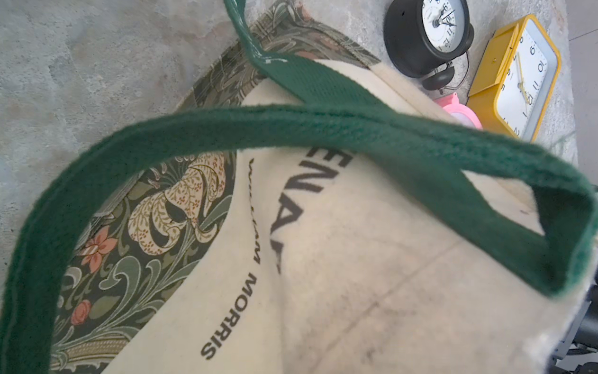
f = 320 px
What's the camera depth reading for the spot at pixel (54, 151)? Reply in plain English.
Depth: 25.3 centimetres.
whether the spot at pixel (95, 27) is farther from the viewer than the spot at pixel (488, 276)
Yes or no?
yes
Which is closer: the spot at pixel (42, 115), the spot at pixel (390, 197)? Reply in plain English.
The closer one is the spot at pixel (390, 197).
